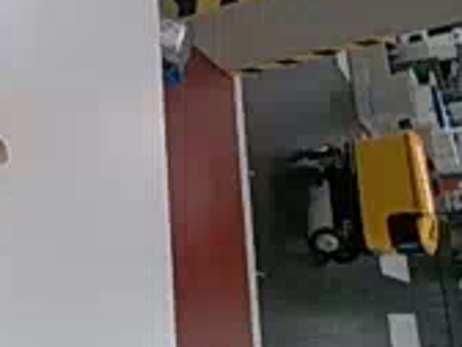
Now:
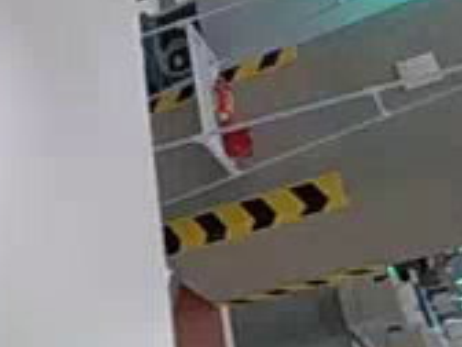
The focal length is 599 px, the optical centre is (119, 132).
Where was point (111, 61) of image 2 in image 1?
out of view
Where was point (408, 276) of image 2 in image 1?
[427, 79]
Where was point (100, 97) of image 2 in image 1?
out of view
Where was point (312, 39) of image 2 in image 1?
out of view
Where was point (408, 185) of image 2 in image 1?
out of view
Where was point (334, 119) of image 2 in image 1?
out of view
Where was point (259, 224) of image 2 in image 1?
out of view
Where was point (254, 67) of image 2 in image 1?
out of view
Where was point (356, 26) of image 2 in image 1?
out of view
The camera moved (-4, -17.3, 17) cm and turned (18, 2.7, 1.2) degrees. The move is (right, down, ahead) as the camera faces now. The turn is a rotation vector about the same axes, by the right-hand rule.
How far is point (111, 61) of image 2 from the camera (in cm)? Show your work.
Match in image 1: out of view, so can't triangulate
Estimated depth ≈ 55.2 cm
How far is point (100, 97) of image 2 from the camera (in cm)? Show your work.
Match in image 1: out of view, so can't triangulate
Estimated depth ≈ 50.7 cm
